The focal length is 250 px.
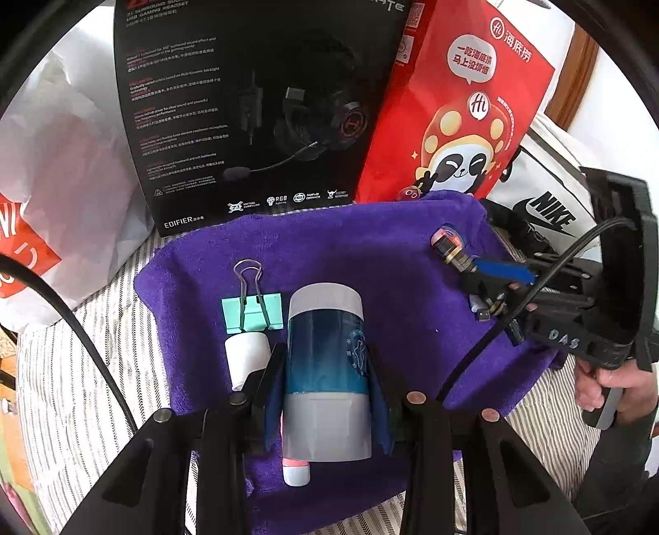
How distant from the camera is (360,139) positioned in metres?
0.201

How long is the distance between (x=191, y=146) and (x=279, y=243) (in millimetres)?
108

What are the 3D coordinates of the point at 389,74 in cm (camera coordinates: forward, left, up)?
(14.7, -5.2, 17.2)

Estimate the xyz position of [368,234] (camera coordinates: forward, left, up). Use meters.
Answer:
(0.231, -0.041, 0.048)

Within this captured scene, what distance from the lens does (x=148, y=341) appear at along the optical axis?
0.159m

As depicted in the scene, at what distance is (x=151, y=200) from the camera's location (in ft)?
0.553

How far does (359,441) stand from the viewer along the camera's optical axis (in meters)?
0.081

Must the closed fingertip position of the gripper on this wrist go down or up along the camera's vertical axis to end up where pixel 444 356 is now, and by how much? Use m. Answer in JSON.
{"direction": "down", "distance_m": 0.024}

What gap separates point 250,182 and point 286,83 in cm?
9.4

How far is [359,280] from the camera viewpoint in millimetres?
213

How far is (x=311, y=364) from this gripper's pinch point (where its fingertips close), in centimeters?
4.0

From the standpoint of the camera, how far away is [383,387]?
83 millimetres

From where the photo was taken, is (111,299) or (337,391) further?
(111,299)

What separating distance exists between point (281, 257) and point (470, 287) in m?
0.154

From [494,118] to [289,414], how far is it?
32.6 centimetres

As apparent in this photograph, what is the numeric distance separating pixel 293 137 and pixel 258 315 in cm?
14.3

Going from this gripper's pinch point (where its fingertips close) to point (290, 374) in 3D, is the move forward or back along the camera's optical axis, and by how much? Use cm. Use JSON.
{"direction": "back", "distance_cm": 3.6}

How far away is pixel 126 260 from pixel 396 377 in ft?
0.796

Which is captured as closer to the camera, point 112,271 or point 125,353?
point 125,353

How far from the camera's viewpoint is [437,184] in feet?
0.823

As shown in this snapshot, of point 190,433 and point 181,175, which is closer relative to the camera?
point 190,433

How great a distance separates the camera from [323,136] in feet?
0.612

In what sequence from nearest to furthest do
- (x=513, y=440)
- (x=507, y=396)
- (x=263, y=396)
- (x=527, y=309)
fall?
(x=513, y=440)
(x=263, y=396)
(x=527, y=309)
(x=507, y=396)

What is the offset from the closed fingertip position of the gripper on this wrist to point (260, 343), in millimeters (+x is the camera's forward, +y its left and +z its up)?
(16, 39, 0)

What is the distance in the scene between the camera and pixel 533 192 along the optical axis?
10.67 inches

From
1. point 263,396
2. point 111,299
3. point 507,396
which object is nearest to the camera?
point 263,396

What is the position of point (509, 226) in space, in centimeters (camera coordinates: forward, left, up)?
(30.7, -28.5, 9.2)
